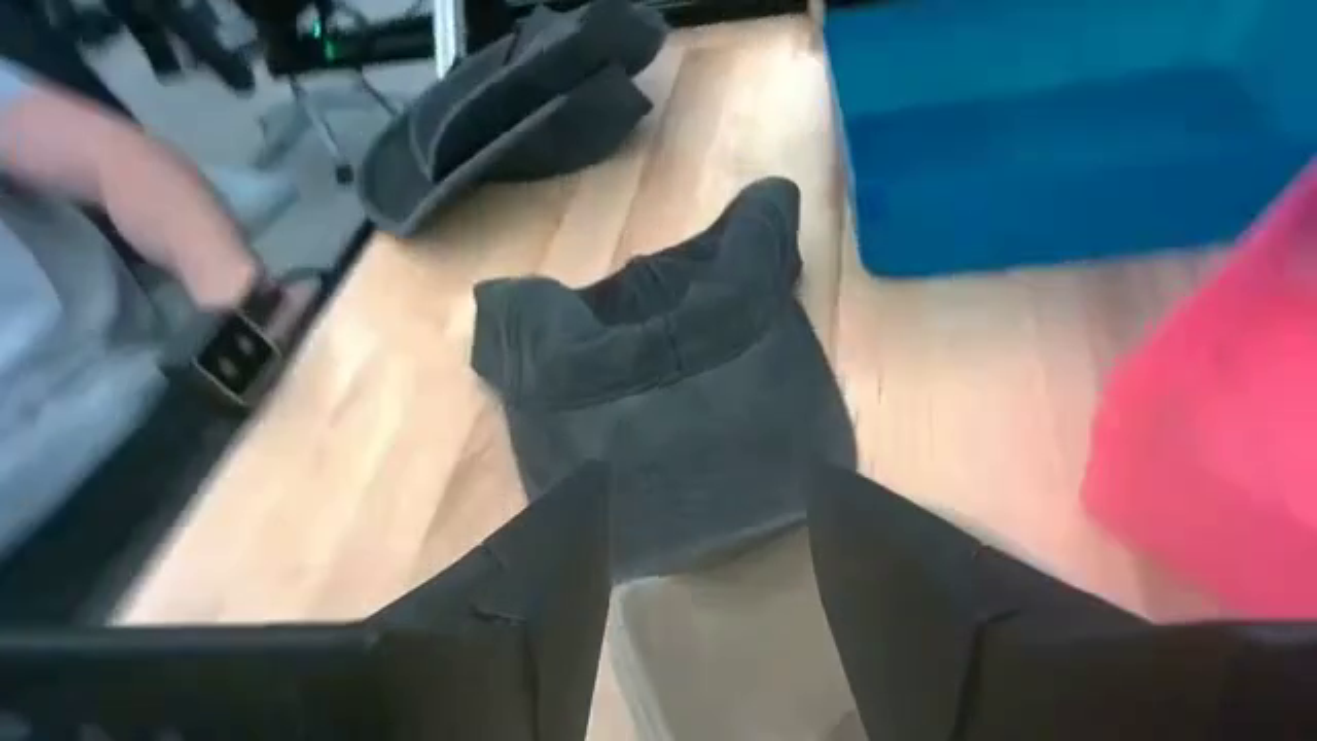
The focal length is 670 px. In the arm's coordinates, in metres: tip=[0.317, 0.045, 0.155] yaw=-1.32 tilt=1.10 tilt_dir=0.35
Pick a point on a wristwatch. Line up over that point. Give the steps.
Wristwatch: pixel (227, 338)
Going straight down, the gripper lands: below the image
Error right in the image ≈ -0.282 m
Error up in the image ≈ 0.208 m
Image right, in the arm's axes = (cos(yaw), sin(yaw)) = (cos(-1.32), sin(-1.32)) = (0.248, -0.969)
Image up, in the arm's axes = (-sin(yaw), cos(yaw)) = (0.969, 0.248)
Move = error right · image right + error up · image up = -0.282 · (0.248, -0.969) + 0.208 · (0.969, 0.248) = (0.132, 0.325) m
Target = tip + move = (0.317, 0.045) + (0.132, 0.325) = (0.449, 0.370) m
Length of the move = √(0.132² + 0.325²) = 0.351 m
Lined up before moving (within 0.02 m)? 0.351 ≥ 0.02, so no
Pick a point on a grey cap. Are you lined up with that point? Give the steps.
Grey cap: pixel (669, 392)
Going straight down, the gripper lands: below the image
Error right in the image ≈ -0.028 m
Error up in the image ≈ 0.128 m
Image right, in the arm's axes = (cos(yaw), sin(yaw)) = (cos(-1.32), sin(-1.32)) = (0.248, -0.969)
Image up, in the arm's axes = (-sin(yaw), cos(yaw)) = (0.969, 0.248)
Move = error right · image right + error up · image up = -0.028 · (0.248, -0.969) + 0.128 · (0.969, 0.248) = (0.117, 0.059) m
Target = tip + move = (0.317, 0.045) + (0.117, 0.059) = (0.434, 0.104) m
Length of the move = √(0.117² + 0.059²) = 0.131 m
Lined up (within 0.02 m)? 0.131 ≥ 0.02, so no
